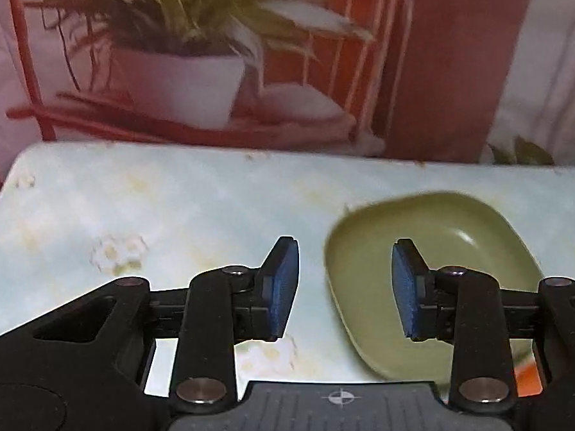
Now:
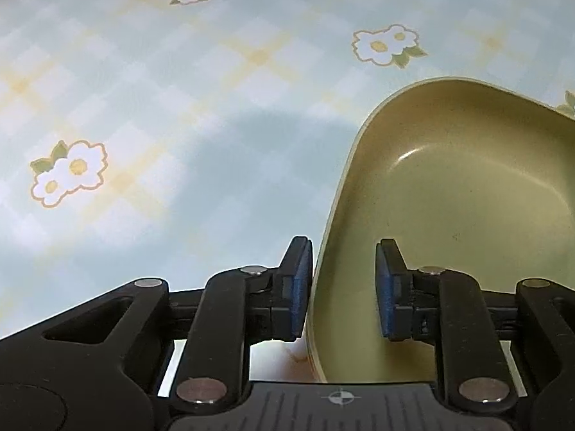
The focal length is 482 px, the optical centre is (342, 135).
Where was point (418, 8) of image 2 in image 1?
[541, 235]
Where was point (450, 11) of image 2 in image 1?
[566, 239]
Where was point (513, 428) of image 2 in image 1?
on the gripper
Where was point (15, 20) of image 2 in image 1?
[194, 193]
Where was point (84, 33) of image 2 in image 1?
[266, 226]
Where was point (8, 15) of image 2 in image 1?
[185, 186]
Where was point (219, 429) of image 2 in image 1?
on the gripper
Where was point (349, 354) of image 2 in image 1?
out of view
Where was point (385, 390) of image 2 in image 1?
on the gripper
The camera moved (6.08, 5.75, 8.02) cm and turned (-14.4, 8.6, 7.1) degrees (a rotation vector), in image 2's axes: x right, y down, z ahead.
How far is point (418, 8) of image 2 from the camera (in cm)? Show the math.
Match in image 1: (541, 235)
Lens distortion: too large to triangulate
Depth ≈ 32.6 cm
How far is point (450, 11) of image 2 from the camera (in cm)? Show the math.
Match in image 1: (566, 239)
Lens distortion: too large to triangulate
Depth ≈ 32.6 cm
